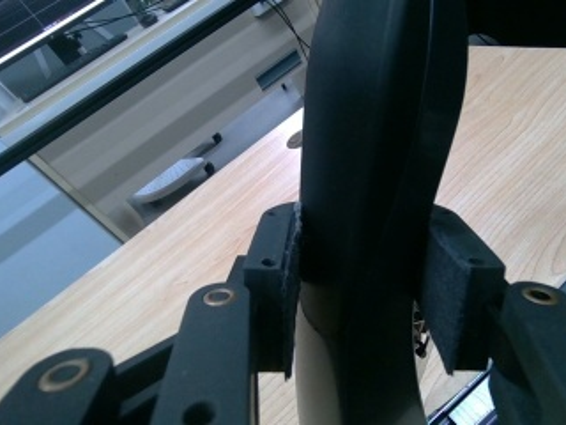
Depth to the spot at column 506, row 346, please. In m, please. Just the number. 0.064
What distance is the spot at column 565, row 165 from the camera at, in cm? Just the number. 29.5
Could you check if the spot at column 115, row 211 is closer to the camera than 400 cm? yes
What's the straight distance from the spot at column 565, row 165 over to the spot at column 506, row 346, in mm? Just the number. 307
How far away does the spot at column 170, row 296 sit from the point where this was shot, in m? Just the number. 0.437
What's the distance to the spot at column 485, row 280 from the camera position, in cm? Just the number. 7.0
